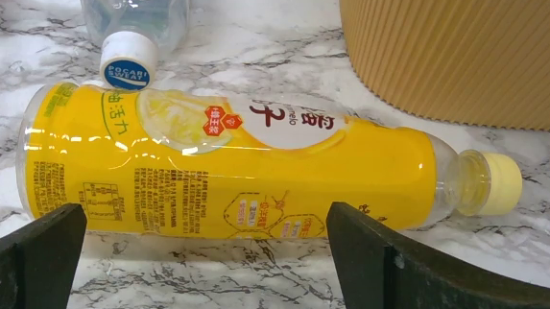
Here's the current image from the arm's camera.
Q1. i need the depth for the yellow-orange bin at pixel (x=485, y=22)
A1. Somewhere near 18.5 centimeters.

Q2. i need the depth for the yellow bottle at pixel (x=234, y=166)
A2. Somewhere near 16.4 centimeters.

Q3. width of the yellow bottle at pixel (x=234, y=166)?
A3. Just about 5.8 centimeters.

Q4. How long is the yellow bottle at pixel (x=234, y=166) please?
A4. I'd put the yellow bottle at pixel (x=234, y=166) at 21.6 centimeters.

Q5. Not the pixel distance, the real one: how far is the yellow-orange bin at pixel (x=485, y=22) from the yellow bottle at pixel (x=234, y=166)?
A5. Somewhere around 13.2 centimeters.

